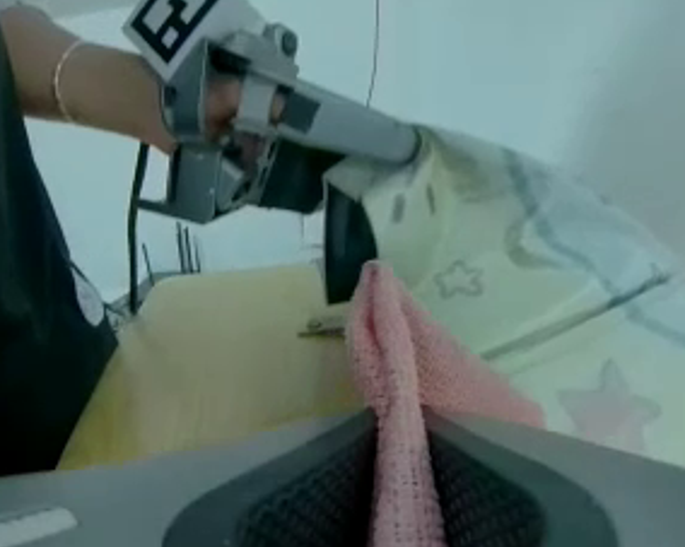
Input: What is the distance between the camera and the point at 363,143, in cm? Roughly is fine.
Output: ~19 cm
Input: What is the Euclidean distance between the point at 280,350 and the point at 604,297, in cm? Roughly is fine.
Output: ~24 cm
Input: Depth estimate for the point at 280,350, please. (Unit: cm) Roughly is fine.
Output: ~31 cm
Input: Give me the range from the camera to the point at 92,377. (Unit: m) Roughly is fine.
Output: ~0.27 m
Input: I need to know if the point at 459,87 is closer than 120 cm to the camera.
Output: yes
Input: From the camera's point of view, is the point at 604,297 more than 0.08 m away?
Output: yes
